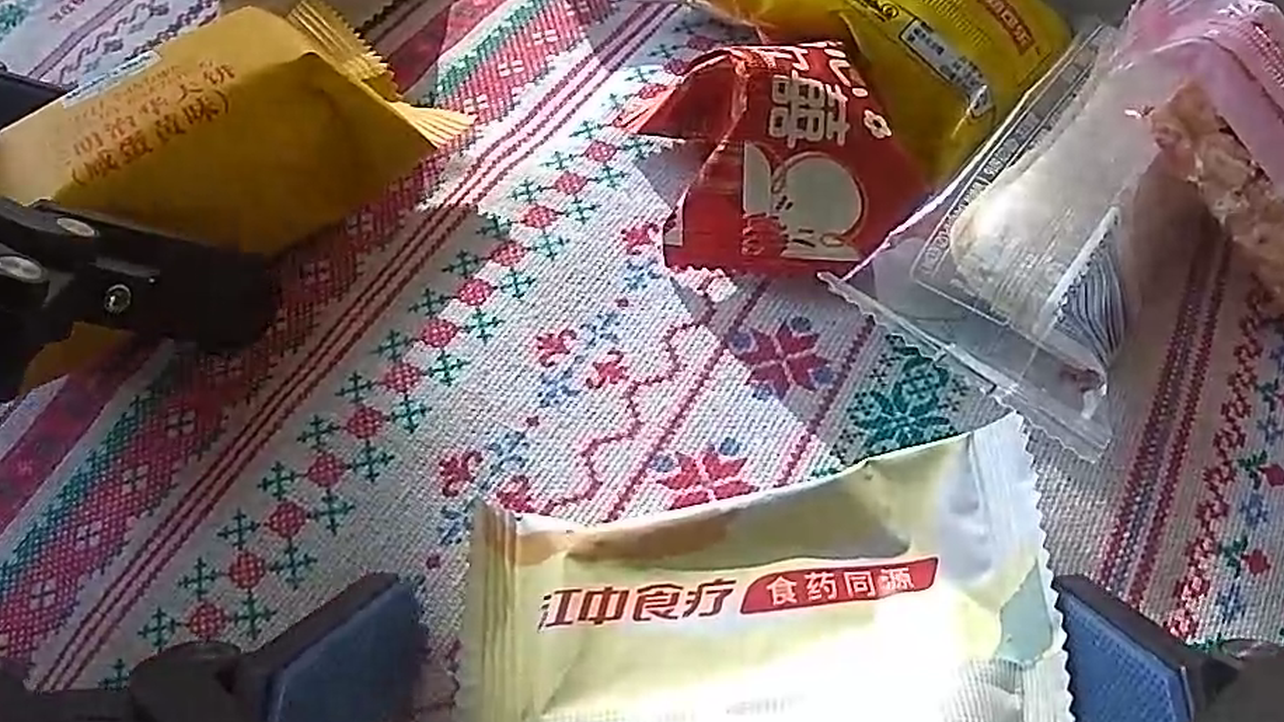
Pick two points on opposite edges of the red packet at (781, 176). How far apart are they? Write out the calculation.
True span ≈ 4.2 cm
Edge pixels: (742, 46), (810, 273)
Span in the image = √((810 - 742)² + (273 - 46)²) = 237 px
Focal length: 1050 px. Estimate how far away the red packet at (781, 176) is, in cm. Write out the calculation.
Distance = focal length × true span / span in the image = 1050 × 4.2 / 237 = 18.6 cm
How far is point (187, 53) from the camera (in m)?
0.185
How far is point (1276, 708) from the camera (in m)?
0.076
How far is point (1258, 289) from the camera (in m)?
0.194
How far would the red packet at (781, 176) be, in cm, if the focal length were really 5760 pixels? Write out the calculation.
Distance = focal length × true span / span in the image = 5760 × 4.2 / 237 = 102.1 cm
